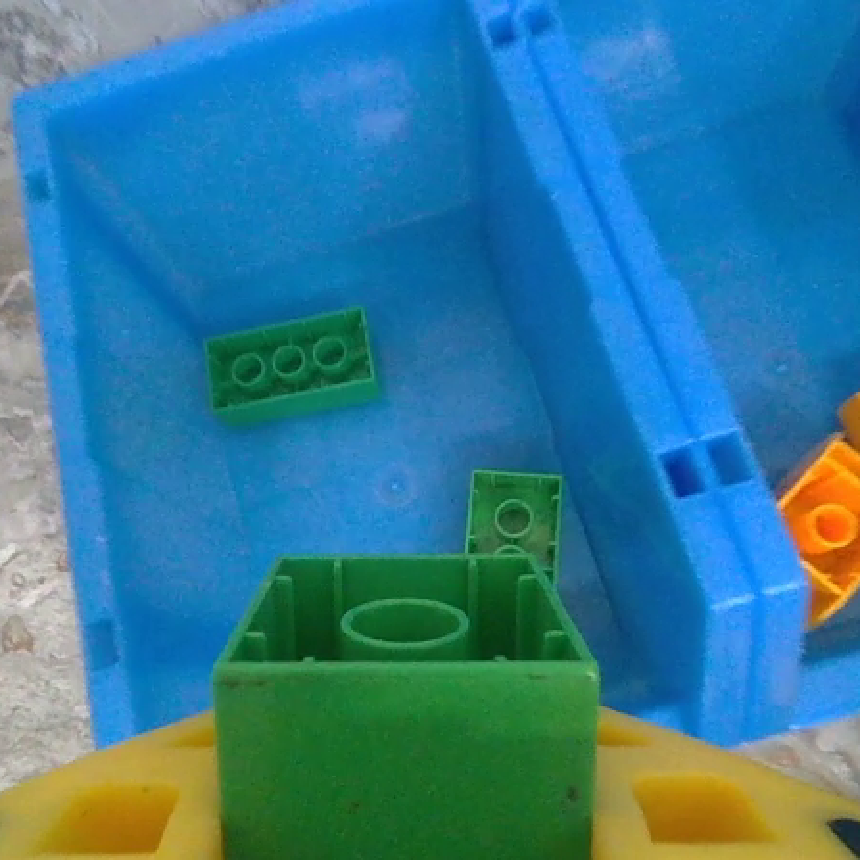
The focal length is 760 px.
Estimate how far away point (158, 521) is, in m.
0.219
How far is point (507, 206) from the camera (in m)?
0.251
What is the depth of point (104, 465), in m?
0.197
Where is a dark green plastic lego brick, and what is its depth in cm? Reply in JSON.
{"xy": [409, 699], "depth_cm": 5.8}
